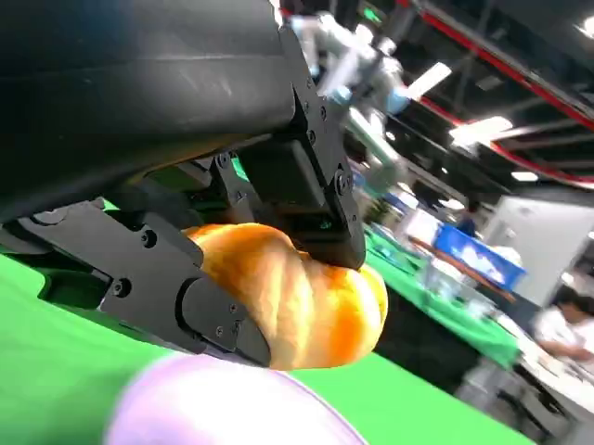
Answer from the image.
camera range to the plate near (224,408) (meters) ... 0.253
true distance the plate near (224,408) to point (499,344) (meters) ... 0.811
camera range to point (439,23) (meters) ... 3.719
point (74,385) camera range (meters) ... 0.210
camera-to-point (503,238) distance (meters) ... 1.421
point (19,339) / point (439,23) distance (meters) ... 4.398
